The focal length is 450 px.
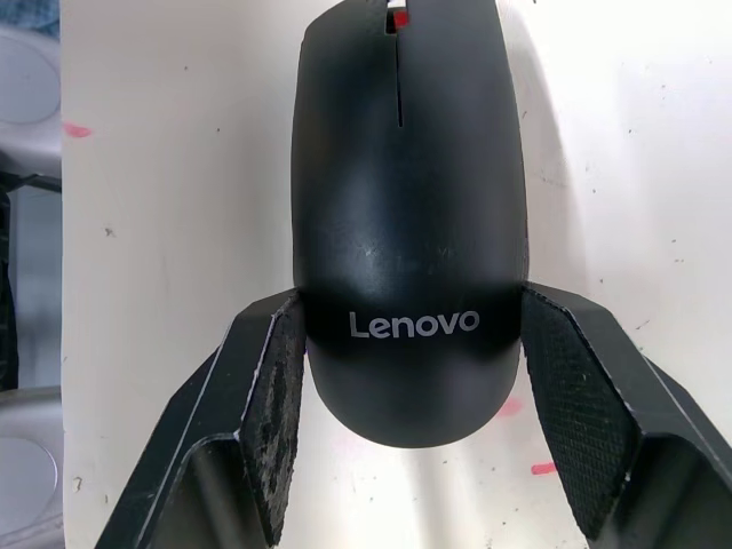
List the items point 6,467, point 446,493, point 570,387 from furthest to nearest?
point 6,467, point 446,493, point 570,387

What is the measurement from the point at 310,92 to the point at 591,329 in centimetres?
7.7

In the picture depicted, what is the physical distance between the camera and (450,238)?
0.088 m

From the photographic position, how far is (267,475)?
0.064 metres

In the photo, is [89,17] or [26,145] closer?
[89,17]

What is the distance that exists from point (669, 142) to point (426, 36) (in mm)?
80

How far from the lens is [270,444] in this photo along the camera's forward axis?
0.066 m

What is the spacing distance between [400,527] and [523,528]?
32 mm

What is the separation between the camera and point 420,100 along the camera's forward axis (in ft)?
0.302

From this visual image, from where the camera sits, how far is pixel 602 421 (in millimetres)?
61

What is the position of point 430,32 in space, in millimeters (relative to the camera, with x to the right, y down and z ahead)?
(13, -51, 96)

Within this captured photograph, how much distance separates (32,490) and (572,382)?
12.29 inches

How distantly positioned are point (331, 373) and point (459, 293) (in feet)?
0.105

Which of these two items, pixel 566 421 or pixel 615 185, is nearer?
pixel 566 421

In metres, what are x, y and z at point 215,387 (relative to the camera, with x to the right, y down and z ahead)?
(-0.021, 0.016, 0.062)

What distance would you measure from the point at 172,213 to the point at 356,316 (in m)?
0.072

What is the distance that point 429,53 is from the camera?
94mm

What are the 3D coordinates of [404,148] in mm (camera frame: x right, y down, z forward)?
(7, -24, 90)

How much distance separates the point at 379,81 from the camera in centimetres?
9.4

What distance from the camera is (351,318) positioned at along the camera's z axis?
0.090 m

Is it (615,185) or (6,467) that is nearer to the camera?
(615,185)

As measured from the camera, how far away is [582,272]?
0.398 ft

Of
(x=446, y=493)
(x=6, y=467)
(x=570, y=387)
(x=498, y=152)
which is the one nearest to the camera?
(x=570, y=387)
